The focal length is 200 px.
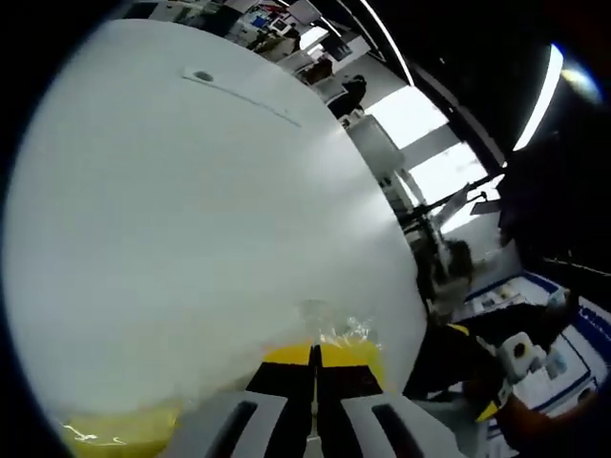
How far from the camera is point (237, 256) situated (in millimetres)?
153

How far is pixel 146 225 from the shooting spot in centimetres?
10.1

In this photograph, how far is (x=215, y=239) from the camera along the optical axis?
0.14 m

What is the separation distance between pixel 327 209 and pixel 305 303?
16.3cm

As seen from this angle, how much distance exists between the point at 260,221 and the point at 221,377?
0.14 m

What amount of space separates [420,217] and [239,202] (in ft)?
2.54

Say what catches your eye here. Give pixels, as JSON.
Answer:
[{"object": "yellow block", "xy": [355, 355]}]

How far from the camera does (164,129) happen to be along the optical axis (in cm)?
12.8

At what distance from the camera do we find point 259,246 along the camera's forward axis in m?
0.17

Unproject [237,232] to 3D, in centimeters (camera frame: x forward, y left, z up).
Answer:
(16.2, 6.6, 1.3)

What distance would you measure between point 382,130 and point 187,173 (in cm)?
145.0

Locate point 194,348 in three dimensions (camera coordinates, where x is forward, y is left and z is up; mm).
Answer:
(98, 76, -63)

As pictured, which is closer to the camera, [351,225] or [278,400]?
[278,400]

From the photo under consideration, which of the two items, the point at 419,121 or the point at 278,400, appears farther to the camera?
the point at 419,121

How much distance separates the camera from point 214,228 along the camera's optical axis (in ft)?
0.48

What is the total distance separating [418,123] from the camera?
344.9 cm

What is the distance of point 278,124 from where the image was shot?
0.30 m
